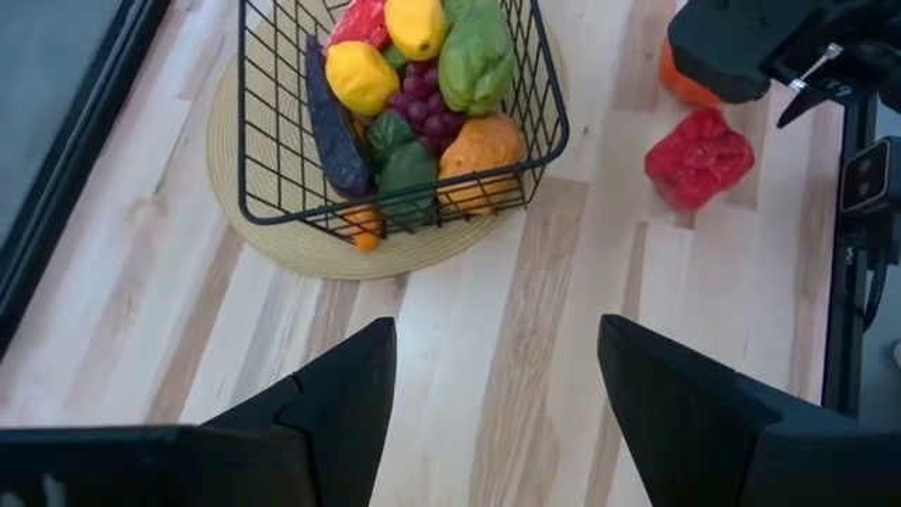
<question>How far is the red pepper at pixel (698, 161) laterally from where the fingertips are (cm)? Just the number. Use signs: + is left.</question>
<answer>-16.0</answer>
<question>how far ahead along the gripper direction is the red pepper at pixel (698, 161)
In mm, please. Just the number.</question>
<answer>225</answer>
